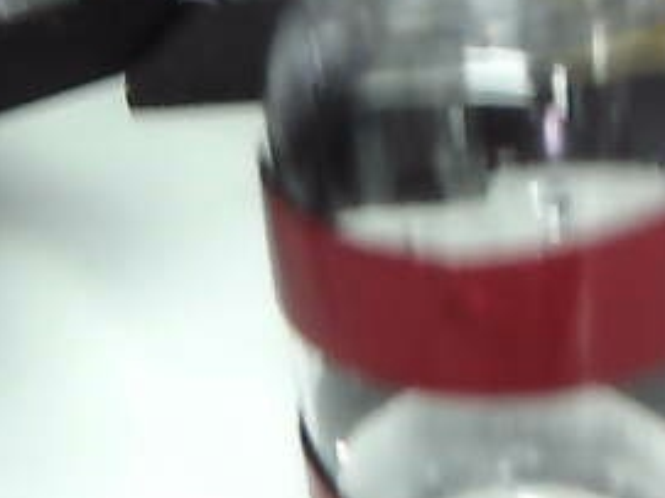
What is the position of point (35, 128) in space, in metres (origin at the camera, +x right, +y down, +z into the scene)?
(-0.124, -0.051, 0.461)

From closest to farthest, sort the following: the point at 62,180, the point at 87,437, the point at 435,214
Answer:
the point at 435,214 < the point at 87,437 < the point at 62,180

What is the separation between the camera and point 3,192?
403 mm

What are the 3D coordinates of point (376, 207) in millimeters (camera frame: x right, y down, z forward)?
(5, -5, 125)

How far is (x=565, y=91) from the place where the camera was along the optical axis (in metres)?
0.121

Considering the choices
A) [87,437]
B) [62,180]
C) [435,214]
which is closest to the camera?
[435,214]

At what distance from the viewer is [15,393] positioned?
27.9 centimetres

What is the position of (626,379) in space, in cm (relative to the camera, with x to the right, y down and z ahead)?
(3.3, 1.5, 13.2)

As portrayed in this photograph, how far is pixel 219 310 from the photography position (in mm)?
304

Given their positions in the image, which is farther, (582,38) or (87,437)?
(87,437)

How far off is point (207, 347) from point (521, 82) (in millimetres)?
180

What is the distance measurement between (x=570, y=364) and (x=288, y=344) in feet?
0.525

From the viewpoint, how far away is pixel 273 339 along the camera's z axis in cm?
28.6

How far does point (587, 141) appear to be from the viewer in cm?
12.2

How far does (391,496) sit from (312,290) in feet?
0.097

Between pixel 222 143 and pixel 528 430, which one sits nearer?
pixel 528 430

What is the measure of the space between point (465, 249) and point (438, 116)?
0.56 inches

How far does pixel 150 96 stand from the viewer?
1.493 feet

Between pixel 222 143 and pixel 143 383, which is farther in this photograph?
pixel 222 143

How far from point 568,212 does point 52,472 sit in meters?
0.163

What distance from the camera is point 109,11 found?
3.399 metres

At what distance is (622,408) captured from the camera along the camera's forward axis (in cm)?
13.6

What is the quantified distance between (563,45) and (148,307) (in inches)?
8.15
